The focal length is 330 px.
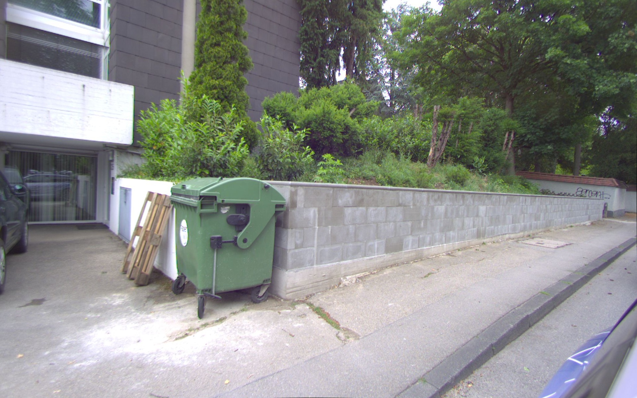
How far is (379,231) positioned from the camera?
5.19 m

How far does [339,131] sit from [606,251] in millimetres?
6827

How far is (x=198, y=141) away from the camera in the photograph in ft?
18.0

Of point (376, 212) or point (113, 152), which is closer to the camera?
point (376, 212)

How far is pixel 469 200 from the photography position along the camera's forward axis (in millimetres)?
7233

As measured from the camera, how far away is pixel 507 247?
7.43 m

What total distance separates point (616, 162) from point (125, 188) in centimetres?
2588

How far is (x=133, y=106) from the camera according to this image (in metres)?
7.87

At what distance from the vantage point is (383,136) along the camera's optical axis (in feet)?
36.3

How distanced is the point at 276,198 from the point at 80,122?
585cm

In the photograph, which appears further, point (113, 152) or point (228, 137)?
point (113, 152)

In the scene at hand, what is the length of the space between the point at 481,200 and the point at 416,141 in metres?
4.79

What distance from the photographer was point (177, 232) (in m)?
4.22

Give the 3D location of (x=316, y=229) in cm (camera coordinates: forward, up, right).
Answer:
(434, -43, 3)

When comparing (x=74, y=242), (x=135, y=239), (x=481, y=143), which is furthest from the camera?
(x=481, y=143)

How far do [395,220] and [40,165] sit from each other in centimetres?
947

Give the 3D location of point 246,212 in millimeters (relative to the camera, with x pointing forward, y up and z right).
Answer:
(3581, -175, -738)

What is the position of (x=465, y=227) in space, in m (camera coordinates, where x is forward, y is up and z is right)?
(7.13, -0.66, 3.27)

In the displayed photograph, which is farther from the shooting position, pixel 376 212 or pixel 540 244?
pixel 540 244

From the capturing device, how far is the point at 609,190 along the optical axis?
1959cm

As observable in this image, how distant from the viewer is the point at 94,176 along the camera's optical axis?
977 centimetres

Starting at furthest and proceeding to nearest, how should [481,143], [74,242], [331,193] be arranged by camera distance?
[481,143]
[74,242]
[331,193]

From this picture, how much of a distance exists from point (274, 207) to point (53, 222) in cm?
866
